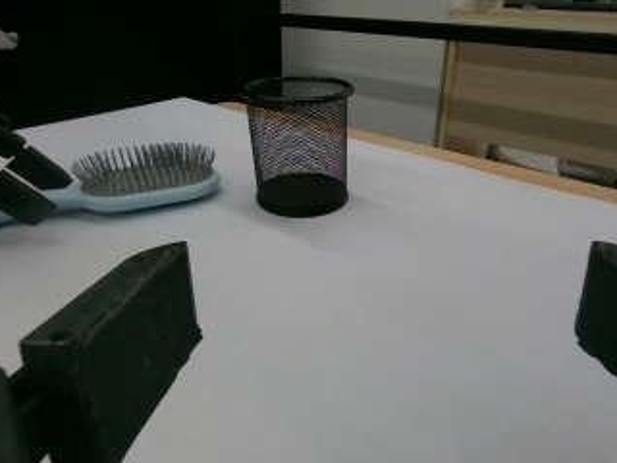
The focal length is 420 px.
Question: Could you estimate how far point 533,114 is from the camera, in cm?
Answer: Point 533,114 sits about 131.1 cm away.

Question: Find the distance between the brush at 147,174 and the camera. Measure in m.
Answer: Somewhere near 0.380 m.

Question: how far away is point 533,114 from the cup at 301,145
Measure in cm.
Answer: About 128.1 cm apart.

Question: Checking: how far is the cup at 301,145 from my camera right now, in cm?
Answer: It's roughly 32.0 cm from the lens.

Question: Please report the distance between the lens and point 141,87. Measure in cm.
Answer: The camera is 154.0 cm from point 141,87.

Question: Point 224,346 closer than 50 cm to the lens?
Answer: yep

